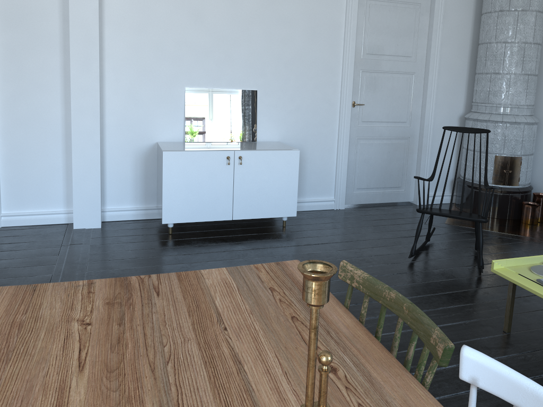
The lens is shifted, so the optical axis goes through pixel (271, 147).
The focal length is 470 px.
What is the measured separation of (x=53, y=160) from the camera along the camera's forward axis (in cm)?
407

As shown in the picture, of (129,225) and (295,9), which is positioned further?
(295,9)

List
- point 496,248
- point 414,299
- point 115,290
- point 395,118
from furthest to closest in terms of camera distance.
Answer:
1. point 395,118
2. point 496,248
3. point 414,299
4. point 115,290

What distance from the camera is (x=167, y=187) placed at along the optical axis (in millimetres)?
3857

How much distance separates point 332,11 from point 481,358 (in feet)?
13.7

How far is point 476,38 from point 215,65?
3.01 metres

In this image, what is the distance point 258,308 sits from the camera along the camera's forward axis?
1.30 metres

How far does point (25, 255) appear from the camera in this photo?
3421 mm

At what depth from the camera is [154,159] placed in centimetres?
434

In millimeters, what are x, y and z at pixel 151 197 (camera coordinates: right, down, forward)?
(-1124, 471, 4389)

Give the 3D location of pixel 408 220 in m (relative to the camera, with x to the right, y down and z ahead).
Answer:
(1.38, 0.73, 4.71)

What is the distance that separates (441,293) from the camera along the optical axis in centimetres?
306

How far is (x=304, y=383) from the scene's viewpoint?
0.98 metres

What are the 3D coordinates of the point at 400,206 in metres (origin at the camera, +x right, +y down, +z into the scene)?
(1.44, 0.66, 5.24)

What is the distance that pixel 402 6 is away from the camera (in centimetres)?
498

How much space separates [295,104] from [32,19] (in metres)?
2.45

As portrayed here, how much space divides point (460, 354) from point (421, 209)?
289cm

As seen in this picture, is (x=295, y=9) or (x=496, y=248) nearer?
(x=496, y=248)

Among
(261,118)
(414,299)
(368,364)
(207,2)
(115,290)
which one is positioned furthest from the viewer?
(261,118)

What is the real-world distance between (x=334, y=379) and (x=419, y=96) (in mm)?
4600

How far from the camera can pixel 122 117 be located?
420 centimetres

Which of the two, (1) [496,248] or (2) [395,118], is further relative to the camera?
(2) [395,118]

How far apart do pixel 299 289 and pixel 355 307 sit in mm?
1563
